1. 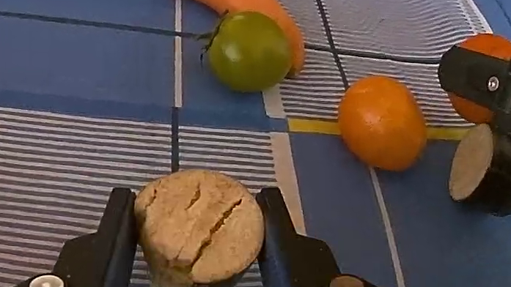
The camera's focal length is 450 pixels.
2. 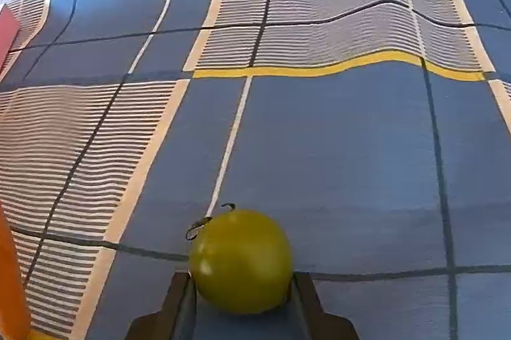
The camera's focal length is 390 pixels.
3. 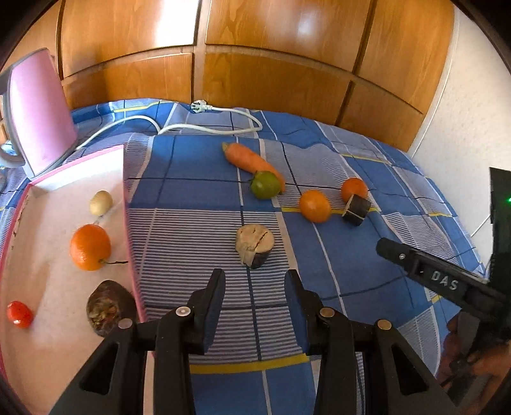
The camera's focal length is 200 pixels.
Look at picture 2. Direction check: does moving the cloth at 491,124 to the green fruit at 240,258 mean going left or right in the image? left
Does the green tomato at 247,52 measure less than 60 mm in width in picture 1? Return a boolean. true
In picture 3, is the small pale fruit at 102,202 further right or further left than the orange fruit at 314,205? left
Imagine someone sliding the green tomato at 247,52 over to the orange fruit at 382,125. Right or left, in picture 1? right
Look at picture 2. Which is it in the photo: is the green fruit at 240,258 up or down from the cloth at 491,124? down
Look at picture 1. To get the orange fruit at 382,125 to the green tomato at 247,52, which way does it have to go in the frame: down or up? up
